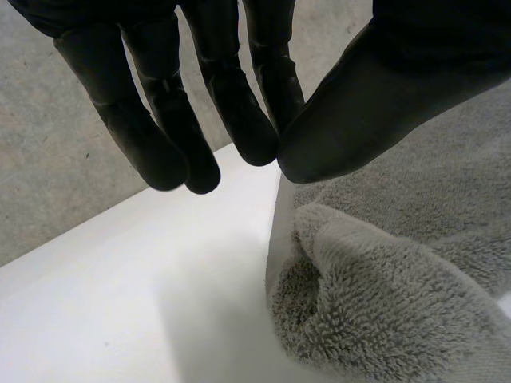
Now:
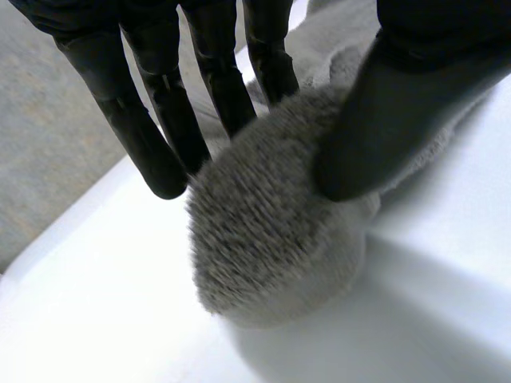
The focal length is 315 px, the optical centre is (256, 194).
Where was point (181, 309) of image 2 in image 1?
out of view
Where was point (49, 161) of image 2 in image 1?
[3, 207]
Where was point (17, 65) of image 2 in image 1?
[1, 103]
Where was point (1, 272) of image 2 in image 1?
out of view
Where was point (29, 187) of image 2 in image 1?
out of view
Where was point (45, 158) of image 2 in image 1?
[1, 203]
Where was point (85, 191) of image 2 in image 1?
[36, 247]
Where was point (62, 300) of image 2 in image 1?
out of view
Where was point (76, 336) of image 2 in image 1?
out of view
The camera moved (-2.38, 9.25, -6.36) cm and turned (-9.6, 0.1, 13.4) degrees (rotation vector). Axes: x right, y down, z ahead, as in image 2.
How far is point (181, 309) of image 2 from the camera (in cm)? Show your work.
In image 1: out of view, so can't triangulate
Estimated depth ≈ 22.6 cm
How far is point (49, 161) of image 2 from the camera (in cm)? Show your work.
In image 1: (3, 207)
Lens distortion: small
Without the rotation = (3, 207) rotated by (9.6, -0.1, -13.4) degrees = (8, 213)
Shift in y = 213 − 161 = 52 px
Pixels from centre = 213 − 194 = 19 px
Depth = (focal length × move down − pixels from centre × move ahead) ÷ shift = (315 × 9.25 − 19 × (-6.36)) ÷ 52 = (2913.75 − (-120.84)) ÷ 52 = 3034.59 ÷ 52 = 58.4 cm
